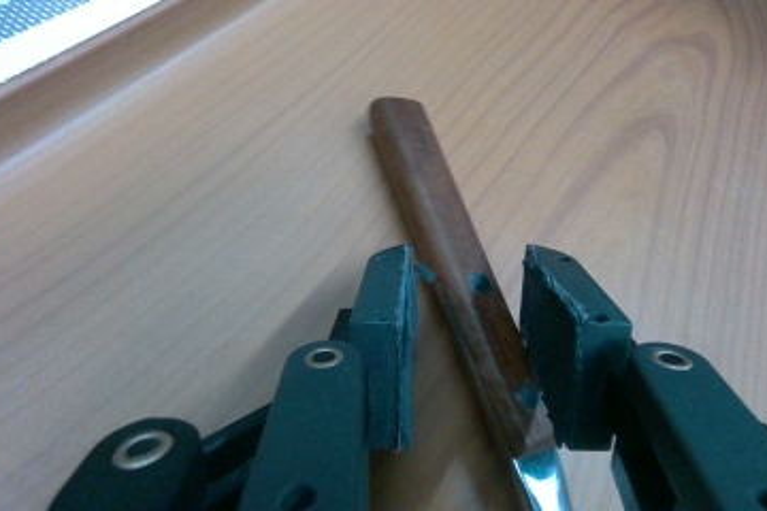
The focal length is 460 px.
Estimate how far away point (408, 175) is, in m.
0.122
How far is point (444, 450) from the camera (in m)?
0.104
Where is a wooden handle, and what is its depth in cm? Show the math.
Position in the image: (435, 216)
Edge pixels: (432, 286), (487, 263)
Span in the image = sqrt((487 - 432)^2 + (286 - 263)^2) = 60 px
Physical span: about 1.3 cm
Depth = focal length * physical span / span in the image = 460 * 1.3 / 60 = 10.0 cm
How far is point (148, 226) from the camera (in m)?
0.109
